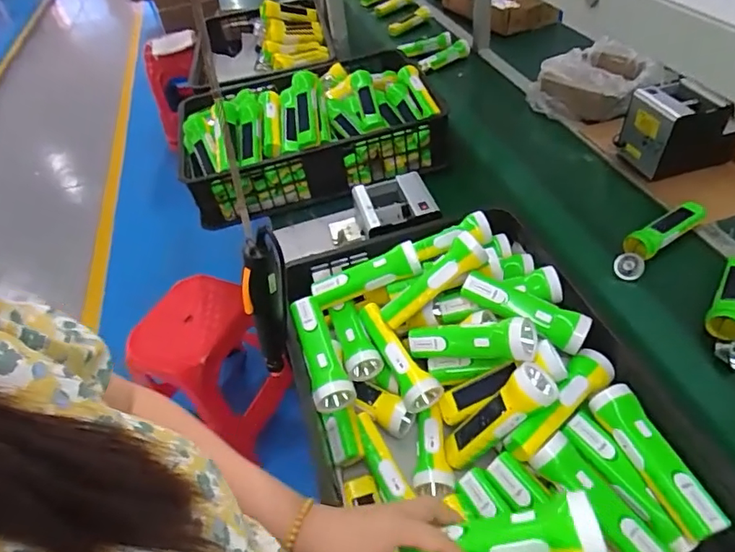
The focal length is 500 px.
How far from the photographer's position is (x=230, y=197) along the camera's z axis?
42.76 inches

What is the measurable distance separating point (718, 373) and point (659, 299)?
15.4 centimetres

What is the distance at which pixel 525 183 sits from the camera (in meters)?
1.21

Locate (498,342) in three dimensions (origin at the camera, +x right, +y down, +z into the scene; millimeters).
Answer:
(165, 84, 629)

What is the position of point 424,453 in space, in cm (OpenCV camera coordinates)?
(7.4, 23.0, 64.7)

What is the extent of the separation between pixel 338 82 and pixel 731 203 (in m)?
0.93

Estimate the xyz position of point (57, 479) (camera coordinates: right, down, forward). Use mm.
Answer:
(-130, 85, 210)

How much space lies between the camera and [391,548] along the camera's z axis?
15.94 inches

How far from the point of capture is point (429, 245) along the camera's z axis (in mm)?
802

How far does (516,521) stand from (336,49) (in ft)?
4.52

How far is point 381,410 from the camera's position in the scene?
703mm

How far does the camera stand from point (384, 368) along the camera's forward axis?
2.406ft

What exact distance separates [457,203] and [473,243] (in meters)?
0.58

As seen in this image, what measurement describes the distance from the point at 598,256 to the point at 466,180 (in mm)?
401

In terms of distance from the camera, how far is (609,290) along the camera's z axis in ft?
2.95

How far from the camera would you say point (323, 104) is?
3.689ft

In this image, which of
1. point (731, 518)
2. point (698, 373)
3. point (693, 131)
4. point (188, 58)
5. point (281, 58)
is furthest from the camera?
point (188, 58)

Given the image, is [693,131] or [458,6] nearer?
[693,131]

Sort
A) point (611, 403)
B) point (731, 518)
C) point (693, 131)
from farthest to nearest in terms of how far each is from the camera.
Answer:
point (693, 131) → point (611, 403) → point (731, 518)

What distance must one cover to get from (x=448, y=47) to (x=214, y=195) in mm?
958

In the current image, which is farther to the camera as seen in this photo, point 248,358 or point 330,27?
point 248,358

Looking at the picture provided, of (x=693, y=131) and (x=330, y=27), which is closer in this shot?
(x=693, y=131)

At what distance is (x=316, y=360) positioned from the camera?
0.67 m
